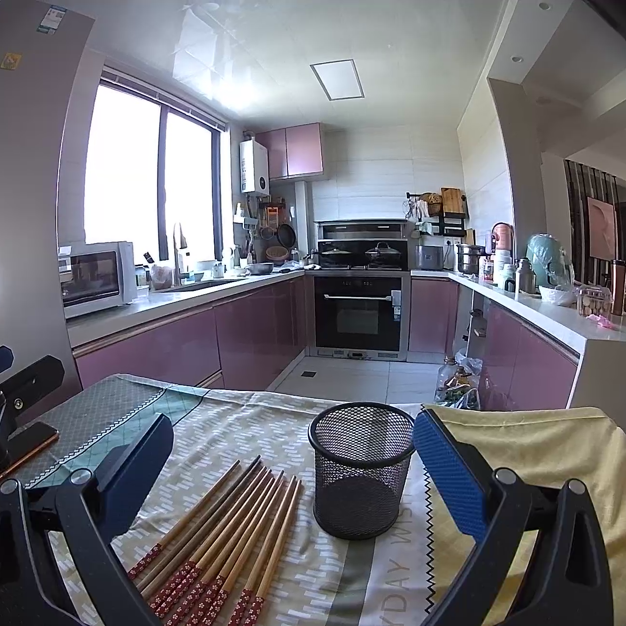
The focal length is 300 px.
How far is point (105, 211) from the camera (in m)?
1.33
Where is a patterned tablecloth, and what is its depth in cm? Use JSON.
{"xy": [251, 434], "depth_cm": 38.2}
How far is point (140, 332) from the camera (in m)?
0.90
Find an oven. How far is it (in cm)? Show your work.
Position in the image: (357, 313)
Opposite edges: (314, 314), (409, 314)
Span in the image = 409 - 314 = 95 px
True span: about 82.9 cm
Distance = focal length * true span / span in the image = 300 * 82.9 / 95 = 261.8 cm
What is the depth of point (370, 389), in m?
2.03
